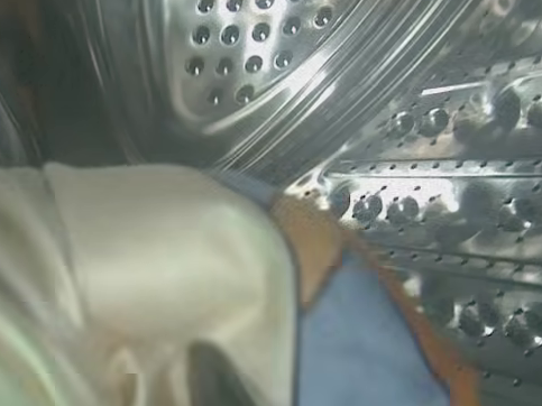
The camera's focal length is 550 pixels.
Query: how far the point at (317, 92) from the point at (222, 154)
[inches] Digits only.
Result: 2.3
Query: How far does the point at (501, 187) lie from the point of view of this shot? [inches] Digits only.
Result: 10.0
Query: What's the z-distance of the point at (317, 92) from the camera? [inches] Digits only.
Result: 12.3
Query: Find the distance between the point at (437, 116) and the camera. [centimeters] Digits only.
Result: 28.6
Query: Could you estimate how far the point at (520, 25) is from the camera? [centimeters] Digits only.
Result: 27.2
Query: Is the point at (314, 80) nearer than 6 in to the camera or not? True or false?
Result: False.
